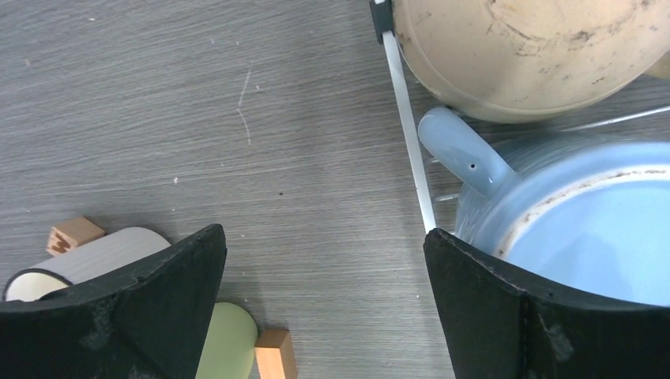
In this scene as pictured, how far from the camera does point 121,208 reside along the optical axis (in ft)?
1.04

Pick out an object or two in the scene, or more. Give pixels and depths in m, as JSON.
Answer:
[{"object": "tan cup", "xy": [521, 47], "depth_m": 0.101}]

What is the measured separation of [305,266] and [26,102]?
299 mm

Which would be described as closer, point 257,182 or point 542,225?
point 542,225

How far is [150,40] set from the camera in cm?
26.9

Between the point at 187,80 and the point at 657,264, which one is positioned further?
the point at 187,80

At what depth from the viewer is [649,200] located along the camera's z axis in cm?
11.1

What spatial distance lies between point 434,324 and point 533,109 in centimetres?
20.8

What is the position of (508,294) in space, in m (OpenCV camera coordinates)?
(0.042, 0.024, 0.080)

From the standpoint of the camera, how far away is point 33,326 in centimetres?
5.3

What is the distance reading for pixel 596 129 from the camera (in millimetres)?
214

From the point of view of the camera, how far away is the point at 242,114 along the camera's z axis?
267mm

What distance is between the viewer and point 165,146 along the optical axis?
0.29 metres

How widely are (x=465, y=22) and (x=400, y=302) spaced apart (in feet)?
0.73

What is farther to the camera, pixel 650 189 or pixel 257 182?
pixel 257 182

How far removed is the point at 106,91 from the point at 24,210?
17.2cm

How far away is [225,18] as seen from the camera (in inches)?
9.88

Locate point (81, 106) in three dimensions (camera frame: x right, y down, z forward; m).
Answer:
(-0.221, -0.077, 0.300)
